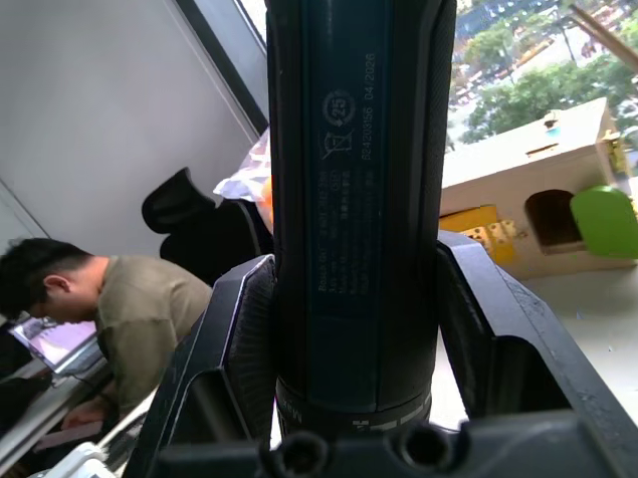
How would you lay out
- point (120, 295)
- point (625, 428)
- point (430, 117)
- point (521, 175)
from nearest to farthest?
point (625, 428) → point (430, 117) → point (521, 175) → point (120, 295)

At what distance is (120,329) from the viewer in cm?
90.3

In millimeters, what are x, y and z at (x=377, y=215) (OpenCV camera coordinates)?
(10, -4, 71)

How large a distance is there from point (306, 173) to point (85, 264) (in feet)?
3.827

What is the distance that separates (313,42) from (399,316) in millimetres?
52

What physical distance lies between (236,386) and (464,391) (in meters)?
0.040

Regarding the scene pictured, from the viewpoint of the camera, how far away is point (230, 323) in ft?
0.224

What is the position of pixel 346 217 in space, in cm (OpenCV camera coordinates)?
(0.5, -0.4, 7.1)

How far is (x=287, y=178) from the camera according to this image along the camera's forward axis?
7.3cm

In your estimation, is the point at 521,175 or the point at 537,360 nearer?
the point at 537,360

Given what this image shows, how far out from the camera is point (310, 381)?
8.2 cm

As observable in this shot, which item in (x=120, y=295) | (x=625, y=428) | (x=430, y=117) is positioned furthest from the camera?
(x=120, y=295)

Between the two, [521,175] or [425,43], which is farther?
[521,175]

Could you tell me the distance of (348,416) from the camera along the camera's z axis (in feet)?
0.273

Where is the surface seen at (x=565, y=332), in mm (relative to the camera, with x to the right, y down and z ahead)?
(38, 15, 60)

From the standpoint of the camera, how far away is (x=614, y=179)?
299 mm

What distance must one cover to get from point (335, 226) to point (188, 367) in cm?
3.4

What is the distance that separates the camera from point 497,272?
0.069 metres

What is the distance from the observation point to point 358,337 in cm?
7.7

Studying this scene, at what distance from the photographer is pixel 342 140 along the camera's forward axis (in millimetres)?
67

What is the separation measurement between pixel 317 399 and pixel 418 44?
0.232 feet

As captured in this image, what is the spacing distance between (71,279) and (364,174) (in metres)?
1.157
